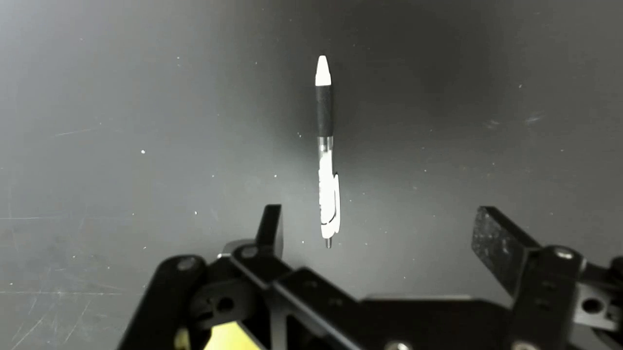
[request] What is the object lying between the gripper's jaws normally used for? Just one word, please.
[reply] Writing
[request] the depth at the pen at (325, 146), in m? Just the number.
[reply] 0.256
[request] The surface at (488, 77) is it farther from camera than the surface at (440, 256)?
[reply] Nope.
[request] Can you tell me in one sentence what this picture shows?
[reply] A white pen with a black grip lies on a dark, speckled surface, with the black jaws of a gripper reaching in from the bottom of the view.
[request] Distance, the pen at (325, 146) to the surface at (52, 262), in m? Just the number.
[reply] 0.245
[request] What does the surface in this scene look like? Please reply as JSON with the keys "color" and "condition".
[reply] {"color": "dark gray", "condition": "scratched and speckled"}
